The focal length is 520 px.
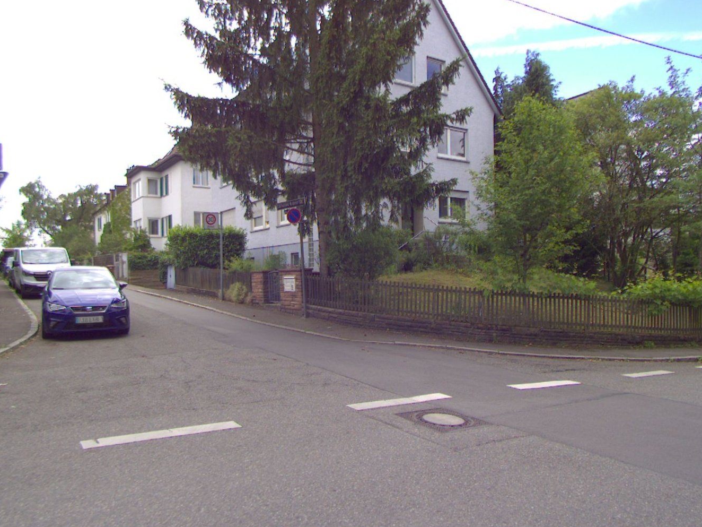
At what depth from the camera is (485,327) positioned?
12720 mm

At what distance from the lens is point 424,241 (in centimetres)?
1942

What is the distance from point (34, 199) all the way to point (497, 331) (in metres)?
67.2

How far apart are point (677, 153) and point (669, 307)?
7.09 m

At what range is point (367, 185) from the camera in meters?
12.0

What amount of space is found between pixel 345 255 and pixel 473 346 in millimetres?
4198

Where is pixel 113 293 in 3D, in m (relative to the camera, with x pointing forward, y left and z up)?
(10.64, 5.06, -0.60)

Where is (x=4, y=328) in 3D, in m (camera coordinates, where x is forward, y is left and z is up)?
(10.08, 7.14, -1.27)

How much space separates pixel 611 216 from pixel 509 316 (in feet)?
33.4

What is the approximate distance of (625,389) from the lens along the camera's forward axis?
7.65 metres

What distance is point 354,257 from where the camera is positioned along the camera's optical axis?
13770mm

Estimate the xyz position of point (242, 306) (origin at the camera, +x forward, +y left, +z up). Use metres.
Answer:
(15.49, 3.30, -1.25)

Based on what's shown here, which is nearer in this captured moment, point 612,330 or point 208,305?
point 612,330

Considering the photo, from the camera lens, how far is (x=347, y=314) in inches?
538

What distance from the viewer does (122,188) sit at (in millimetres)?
52533

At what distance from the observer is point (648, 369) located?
9784 millimetres

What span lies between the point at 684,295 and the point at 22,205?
70094mm

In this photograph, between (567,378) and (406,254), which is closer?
(567,378)

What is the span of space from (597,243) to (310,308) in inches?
592

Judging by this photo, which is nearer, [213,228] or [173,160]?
[213,228]

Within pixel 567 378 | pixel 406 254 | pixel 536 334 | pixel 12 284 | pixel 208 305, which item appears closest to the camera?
pixel 567 378

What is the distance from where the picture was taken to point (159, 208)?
38245 mm

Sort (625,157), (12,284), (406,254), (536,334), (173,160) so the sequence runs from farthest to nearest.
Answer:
1. (173,160)
2. (12,284)
3. (625,157)
4. (406,254)
5. (536,334)
